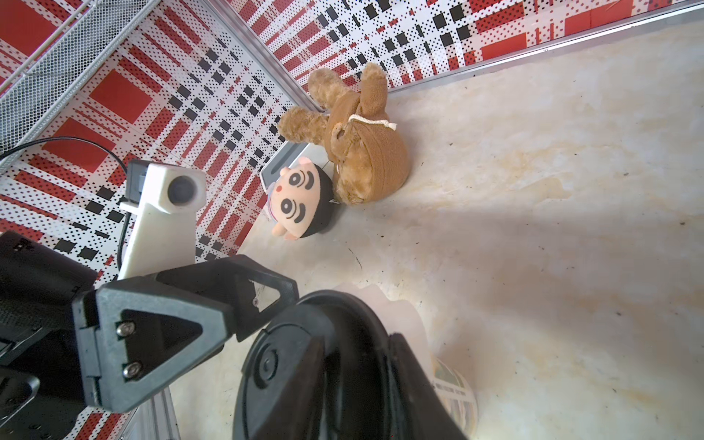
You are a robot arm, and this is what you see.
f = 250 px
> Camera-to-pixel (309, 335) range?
~11.0 centimetres
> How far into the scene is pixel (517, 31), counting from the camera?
~39.6 centimetres
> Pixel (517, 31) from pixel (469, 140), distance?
~20.6 centimetres
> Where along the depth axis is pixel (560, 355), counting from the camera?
~19.6 centimetres
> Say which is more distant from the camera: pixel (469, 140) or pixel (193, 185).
pixel (469, 140)
